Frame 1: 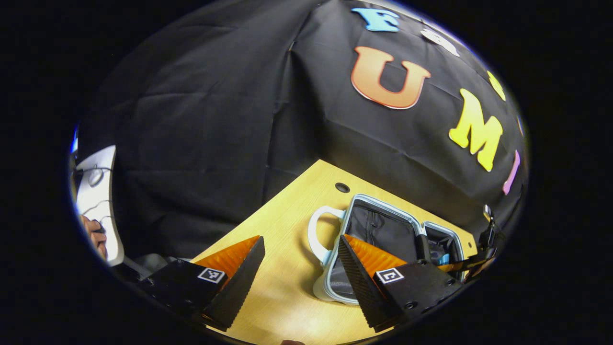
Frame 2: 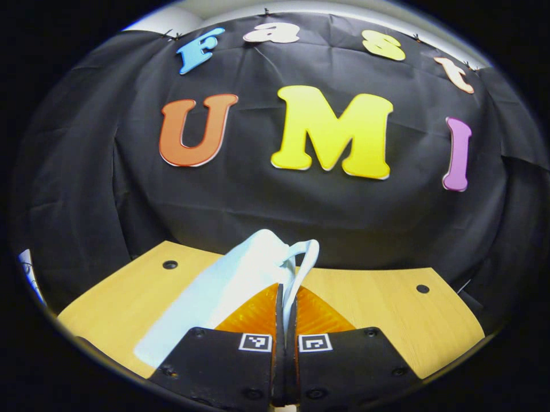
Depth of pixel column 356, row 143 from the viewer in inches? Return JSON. {"answer_in": 17.2}
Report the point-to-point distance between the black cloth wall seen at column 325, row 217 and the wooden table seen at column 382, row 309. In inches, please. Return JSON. {"answer_in": 13.4}
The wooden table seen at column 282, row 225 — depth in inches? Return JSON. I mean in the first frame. {"answer_in": 10.4}
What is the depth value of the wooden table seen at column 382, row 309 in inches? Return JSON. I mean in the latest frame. {"answer_in": 13.3}
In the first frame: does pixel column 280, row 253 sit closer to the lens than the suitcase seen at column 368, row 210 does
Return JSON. {"answer": true}
